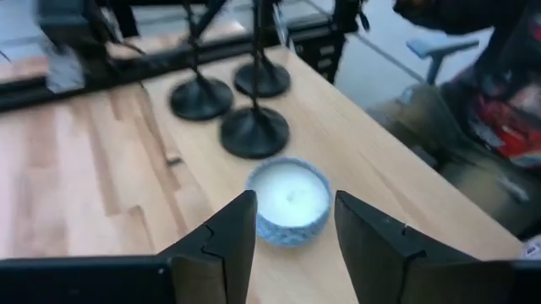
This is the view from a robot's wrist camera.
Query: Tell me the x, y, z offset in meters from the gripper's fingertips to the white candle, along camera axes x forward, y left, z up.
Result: (0.086, -0.002, -0.006)
